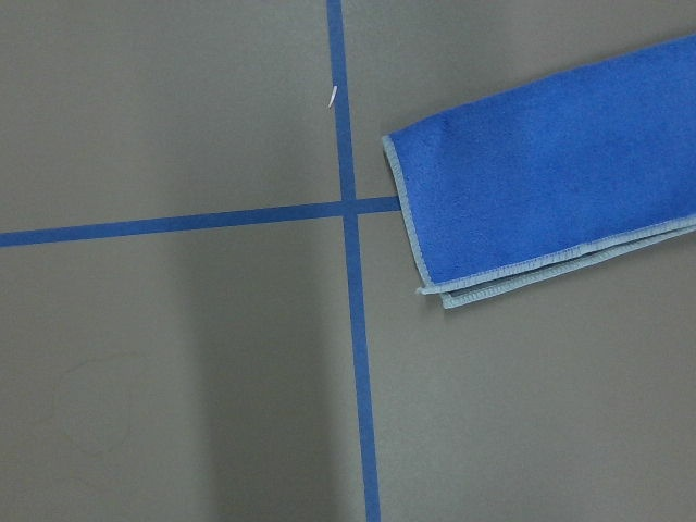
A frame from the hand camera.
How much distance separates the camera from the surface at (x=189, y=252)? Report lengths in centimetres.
Close to 35.1 cm.
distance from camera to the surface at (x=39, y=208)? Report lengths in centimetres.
The surface at (x=39, y=208) sits about 36.1 cm away.
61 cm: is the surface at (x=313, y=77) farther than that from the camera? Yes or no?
no
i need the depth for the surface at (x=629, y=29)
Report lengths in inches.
It's about 12.6 in away.
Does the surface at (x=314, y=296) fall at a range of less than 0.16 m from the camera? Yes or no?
no
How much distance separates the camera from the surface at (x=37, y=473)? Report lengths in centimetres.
I'd estimate 36.7 cm.
